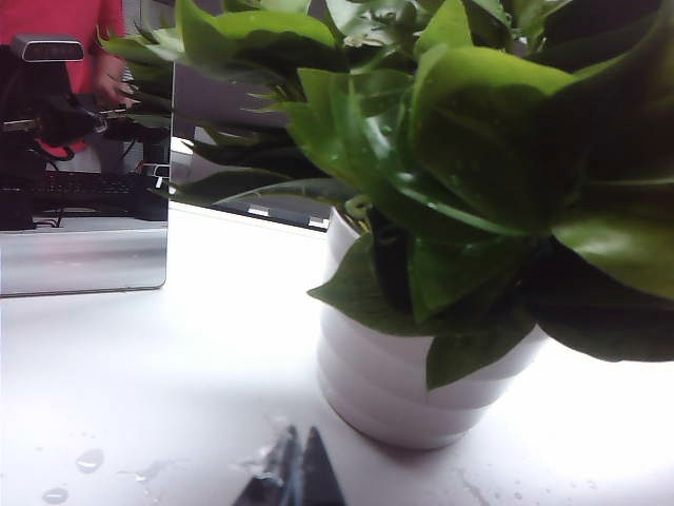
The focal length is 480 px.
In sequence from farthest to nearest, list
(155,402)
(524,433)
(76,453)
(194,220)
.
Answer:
(194,220) > (524,433) > (155,402) > (76,453)

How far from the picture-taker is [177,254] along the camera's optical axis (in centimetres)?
41.1

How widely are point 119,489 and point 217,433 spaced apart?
0.055 meters

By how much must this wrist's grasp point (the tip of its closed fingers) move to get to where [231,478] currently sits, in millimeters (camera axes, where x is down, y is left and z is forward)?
(78, 50, 155)

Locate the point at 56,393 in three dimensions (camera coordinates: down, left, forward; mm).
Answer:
(77, 160, 266)

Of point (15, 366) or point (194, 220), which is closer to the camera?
point (15, 366)

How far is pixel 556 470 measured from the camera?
0.312m

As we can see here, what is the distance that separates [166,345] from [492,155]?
257 millimetres

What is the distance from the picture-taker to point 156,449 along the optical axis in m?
0.254

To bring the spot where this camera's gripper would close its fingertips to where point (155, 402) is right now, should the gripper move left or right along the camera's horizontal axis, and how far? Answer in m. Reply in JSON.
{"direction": "left", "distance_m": 0.101}

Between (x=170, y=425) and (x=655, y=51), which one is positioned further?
(x=170, y=425)

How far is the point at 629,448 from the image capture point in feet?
1.133

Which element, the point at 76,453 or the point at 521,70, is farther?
the point at 76,453

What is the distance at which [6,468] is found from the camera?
8.83 inches

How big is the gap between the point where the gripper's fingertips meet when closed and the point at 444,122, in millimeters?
91

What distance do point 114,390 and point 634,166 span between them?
0.278 meters

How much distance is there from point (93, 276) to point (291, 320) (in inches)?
6.00

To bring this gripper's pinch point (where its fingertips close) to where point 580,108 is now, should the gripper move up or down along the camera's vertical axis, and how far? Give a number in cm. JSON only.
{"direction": "up", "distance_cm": 7.9}

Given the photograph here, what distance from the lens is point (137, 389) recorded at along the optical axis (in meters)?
0.283

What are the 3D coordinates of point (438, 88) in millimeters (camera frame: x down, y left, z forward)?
(-45, -25, 129)

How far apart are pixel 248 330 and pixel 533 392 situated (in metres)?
0.225

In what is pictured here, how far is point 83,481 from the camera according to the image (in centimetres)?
23.0

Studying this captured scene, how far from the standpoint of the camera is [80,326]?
1.022 feet

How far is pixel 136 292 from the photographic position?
0.355 metres

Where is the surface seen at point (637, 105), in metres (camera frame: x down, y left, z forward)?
(-0.042, -0.083, 0.136)

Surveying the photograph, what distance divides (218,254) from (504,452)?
27.8 centimetres

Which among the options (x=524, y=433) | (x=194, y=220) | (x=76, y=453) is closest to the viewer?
(x=76, y=453)
